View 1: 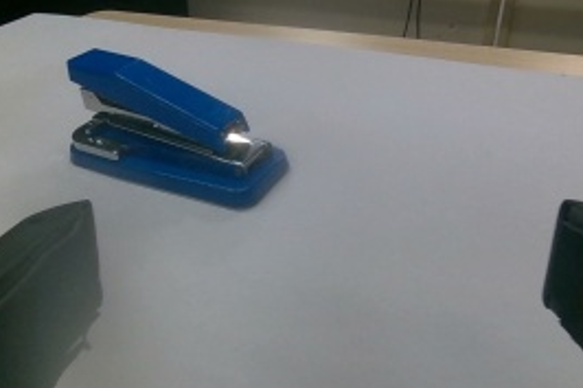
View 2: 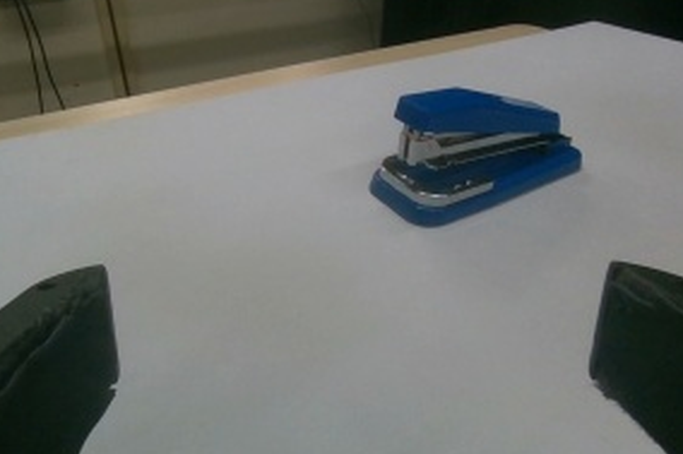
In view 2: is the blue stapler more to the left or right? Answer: right
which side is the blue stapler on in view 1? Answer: left
